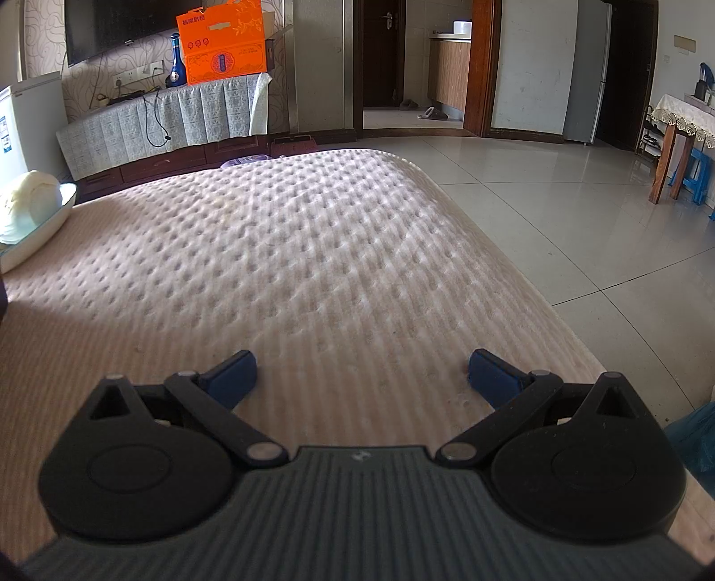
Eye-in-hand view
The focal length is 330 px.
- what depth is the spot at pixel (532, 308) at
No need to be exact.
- Approximately 0.19 m.
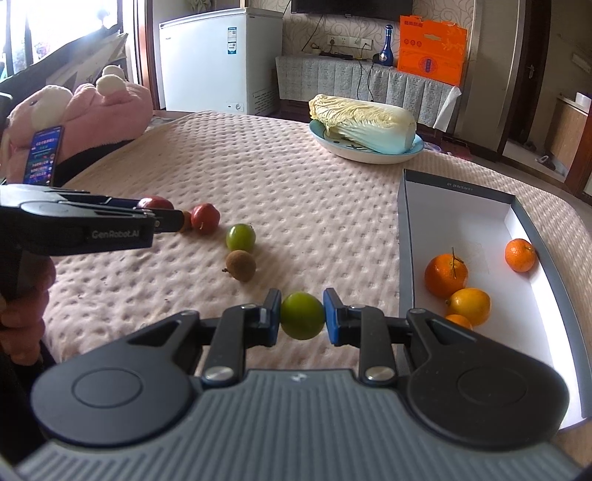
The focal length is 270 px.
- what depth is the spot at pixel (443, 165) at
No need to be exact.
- Approximately 0.44 m.
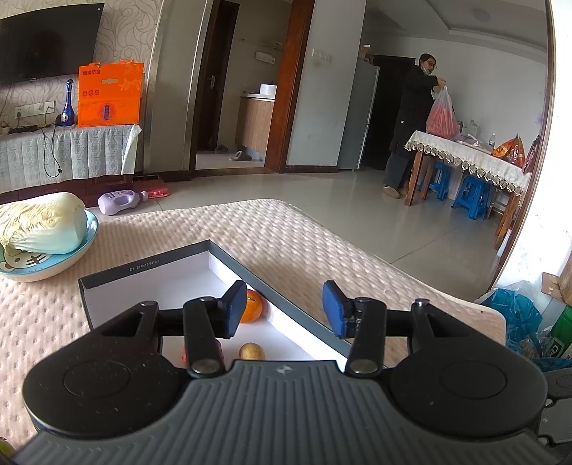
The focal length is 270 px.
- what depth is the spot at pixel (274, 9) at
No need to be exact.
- Approximately 2.89 m.
